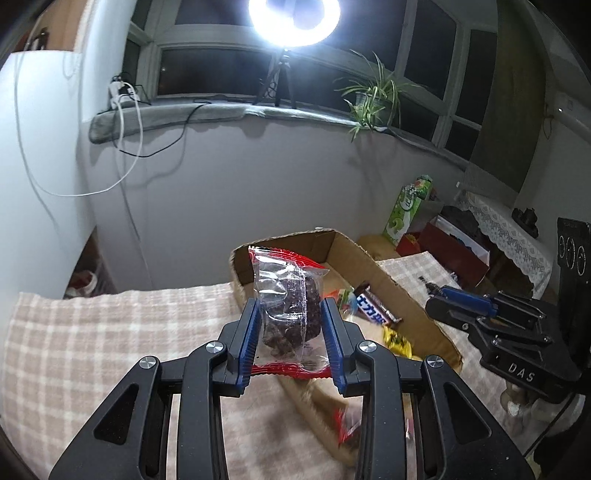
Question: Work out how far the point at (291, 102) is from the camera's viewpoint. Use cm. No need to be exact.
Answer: 54 cm

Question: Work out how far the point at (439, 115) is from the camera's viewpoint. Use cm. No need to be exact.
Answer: 147 cm

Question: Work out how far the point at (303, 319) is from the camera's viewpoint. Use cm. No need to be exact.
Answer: 11 cm

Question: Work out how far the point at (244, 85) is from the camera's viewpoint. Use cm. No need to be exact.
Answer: 102 cm

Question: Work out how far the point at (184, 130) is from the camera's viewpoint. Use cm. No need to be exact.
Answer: 46 cm

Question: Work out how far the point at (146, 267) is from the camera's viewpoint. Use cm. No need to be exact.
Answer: 65 cm

